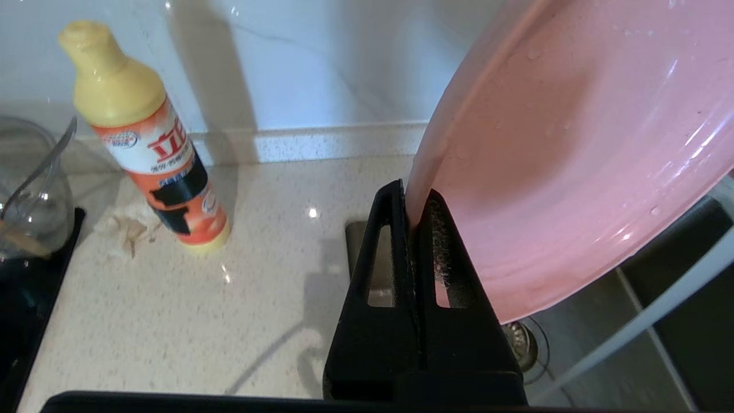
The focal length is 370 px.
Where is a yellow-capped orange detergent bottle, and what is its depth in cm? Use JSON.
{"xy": [143, 131], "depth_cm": 27.8}
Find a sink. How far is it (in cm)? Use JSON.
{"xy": [665, 343], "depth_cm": 55.8}
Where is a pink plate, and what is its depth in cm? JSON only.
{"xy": [573, 149], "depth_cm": 17.6}
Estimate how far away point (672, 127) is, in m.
0.18
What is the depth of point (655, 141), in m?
0.19
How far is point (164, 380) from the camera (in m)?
0.32
